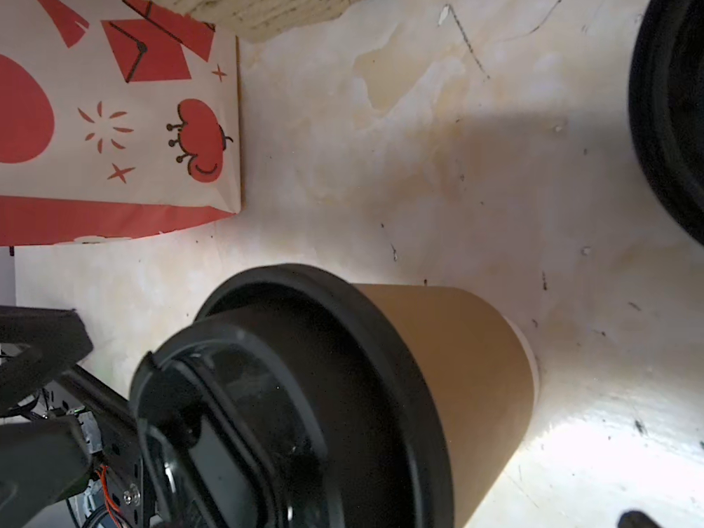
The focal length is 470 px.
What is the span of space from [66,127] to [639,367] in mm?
237

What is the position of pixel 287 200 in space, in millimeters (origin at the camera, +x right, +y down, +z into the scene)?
(-33, -31, 255)

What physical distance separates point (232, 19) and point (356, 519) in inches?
6.39

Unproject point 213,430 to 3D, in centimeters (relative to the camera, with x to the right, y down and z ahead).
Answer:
(-3.0, 3.5, 10.9)

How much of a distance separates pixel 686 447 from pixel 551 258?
68 mm

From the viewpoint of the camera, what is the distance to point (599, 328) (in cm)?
14.8

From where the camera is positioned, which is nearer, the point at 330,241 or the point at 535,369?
the point at 535,369

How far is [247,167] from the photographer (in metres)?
0.28

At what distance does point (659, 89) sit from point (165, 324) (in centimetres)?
33.3

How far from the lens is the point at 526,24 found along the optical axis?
16.2 centimetres

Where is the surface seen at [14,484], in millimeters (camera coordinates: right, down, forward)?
(-82, 51, 123)

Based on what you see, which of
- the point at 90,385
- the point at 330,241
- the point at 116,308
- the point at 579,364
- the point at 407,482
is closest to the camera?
the point at 407,482

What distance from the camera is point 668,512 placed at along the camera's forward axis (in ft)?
0.44

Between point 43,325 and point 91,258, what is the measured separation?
0.31m

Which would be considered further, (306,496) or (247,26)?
(247,26)

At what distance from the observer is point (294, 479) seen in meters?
0.09

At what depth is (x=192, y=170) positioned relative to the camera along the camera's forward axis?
25.1 cm

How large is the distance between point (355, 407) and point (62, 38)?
201mm

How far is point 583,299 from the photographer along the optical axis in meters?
0.15

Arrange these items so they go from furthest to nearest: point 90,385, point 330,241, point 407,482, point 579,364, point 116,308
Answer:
point 90,385 → point 116,308 → point 330,241 → point 579,364 → point 407,482

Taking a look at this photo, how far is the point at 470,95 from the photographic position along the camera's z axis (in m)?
0.18

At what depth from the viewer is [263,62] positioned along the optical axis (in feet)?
0.86

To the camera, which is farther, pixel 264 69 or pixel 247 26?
pixel 264 69
